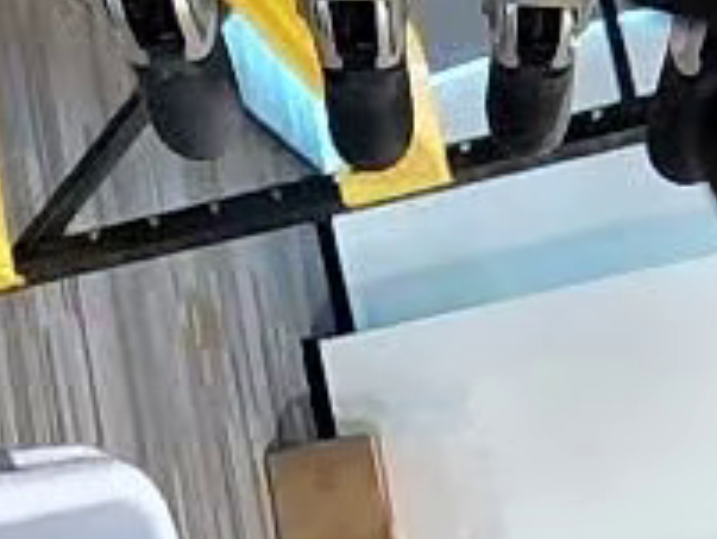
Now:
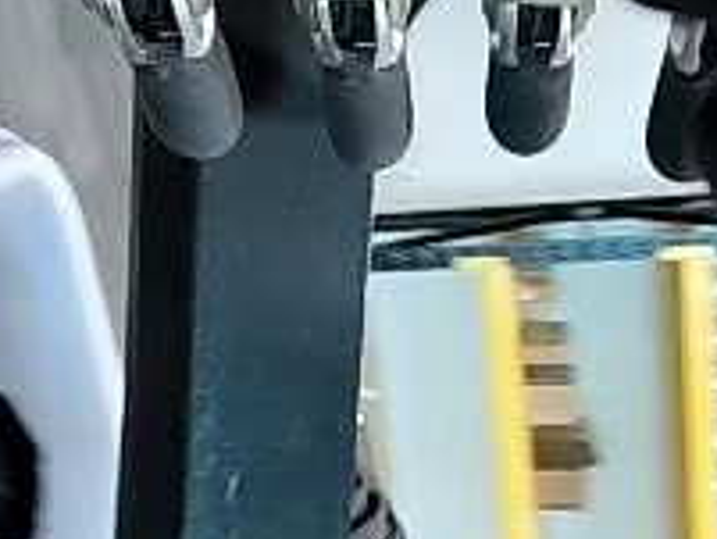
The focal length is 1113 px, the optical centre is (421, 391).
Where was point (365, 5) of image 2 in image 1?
on the gripper
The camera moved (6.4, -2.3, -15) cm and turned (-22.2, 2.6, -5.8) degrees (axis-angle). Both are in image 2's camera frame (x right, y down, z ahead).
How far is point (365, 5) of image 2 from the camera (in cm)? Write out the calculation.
In image 1: it moves with the camera, so can't triangulate
Depth ≈ 15.3 cm
